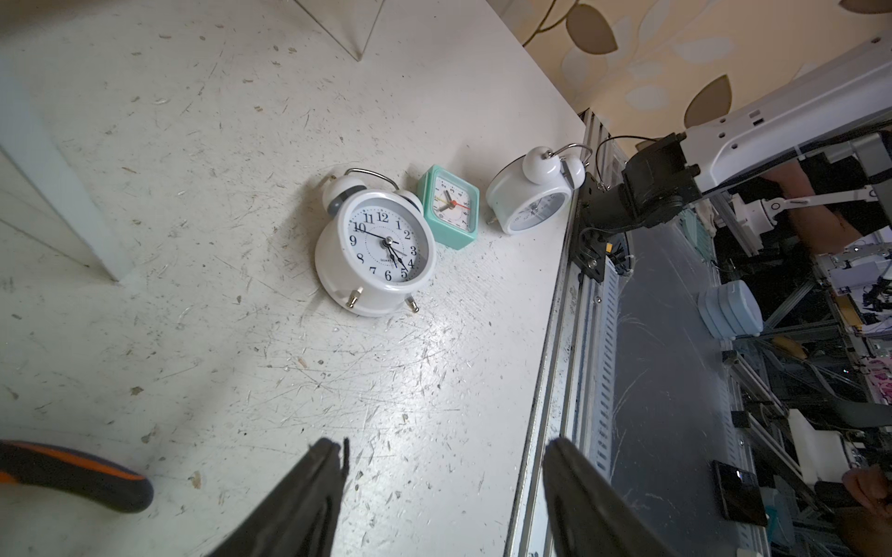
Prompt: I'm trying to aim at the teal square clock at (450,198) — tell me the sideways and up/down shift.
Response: right by 0.007 metres, then up by 0.015 metres

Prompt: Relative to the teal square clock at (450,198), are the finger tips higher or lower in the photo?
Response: lower

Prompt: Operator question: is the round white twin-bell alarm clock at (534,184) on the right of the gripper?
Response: yes

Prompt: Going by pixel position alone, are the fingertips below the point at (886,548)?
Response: no

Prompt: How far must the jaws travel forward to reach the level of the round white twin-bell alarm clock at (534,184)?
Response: 0.250 metres

